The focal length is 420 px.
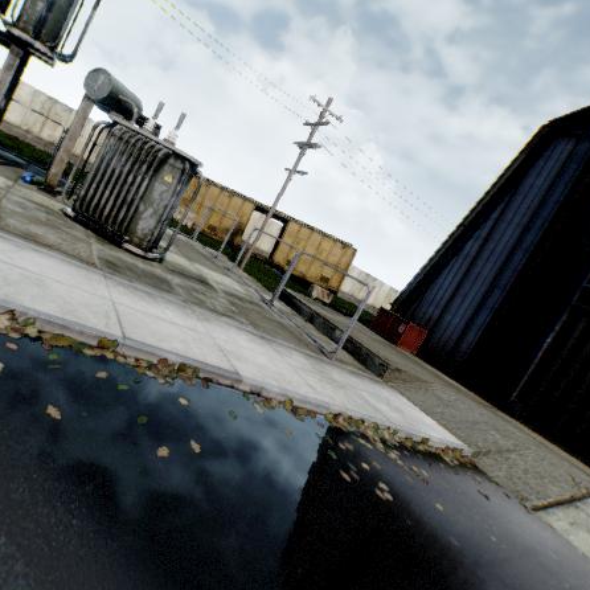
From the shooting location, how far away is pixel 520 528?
7.57 metres

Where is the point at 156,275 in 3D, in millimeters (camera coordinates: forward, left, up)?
(9761, 3317, 461)

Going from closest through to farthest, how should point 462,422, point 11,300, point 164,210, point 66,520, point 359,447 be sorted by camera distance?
point 66,520 → point 11,300 → point 359,447 → point 164,210 → point 462,422

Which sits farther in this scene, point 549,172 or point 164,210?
point 549,172

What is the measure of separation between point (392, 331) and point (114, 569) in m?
17.0

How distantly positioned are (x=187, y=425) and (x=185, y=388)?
902 millimetres

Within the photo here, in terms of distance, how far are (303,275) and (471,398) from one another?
53.8 feet

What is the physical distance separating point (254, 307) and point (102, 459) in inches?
370

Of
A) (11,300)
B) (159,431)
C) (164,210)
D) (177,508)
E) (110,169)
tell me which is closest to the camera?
(177,508)

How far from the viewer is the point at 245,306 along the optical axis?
12.1 metres

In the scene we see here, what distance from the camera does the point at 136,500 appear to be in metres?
3.20

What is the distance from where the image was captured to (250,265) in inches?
979

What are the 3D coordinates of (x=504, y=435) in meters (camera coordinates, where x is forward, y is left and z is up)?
(11.55, -5.17, -3.50)

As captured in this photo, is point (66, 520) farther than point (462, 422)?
No

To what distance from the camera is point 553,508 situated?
9.20 metres

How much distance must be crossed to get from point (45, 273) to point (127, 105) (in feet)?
23.3

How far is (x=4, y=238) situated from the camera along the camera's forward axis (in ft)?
20.9

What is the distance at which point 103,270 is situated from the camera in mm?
7779

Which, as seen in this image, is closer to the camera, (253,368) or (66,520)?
(66,520)

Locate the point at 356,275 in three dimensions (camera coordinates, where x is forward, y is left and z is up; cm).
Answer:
(4546, -622, 209)

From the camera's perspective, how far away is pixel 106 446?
3.55 m

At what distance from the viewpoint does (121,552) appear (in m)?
2.71

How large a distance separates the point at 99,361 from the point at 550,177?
735 inches
